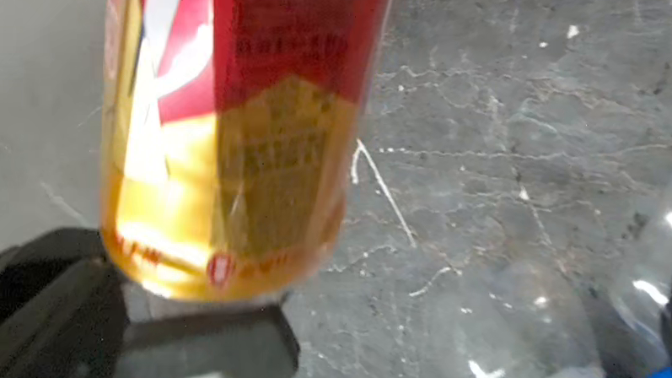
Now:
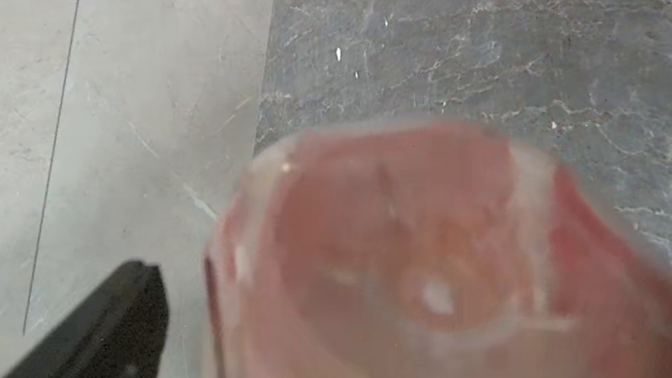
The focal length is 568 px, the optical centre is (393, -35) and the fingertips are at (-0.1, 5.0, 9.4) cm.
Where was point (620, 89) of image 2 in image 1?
[454, 52]
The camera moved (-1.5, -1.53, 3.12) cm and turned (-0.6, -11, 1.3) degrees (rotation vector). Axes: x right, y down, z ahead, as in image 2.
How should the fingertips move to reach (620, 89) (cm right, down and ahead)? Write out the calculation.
In image 1: (454, 52)
Lens distortion: small
Without the rotation = (454, 52) rotated by (0.6, 11, -1.3) degrees = (570, 47)
Disparity in x = 570 - 620 = -50 px
Pixels from centre = 570 - 393 = 177 px
Depth = (focal length × move right - pixels from centre × move ahead) / disparity = (568 × (-1.5) - 177 × 3.12) / (-50) = (-852 - 552.24) / (-50) = -1404.24 / (-50) = 28.1 cm
Right of the camera ≈ 11.3 cm
Down from the camera ≈ 5.7 cm
From the fingertips = (right, down, depth) - fingertips = (11.3, 5.7, 28.1) - (-0.1, 5.0, 9.4) = (11.4, 0.7, 18.7) cm
Between the fingers? no
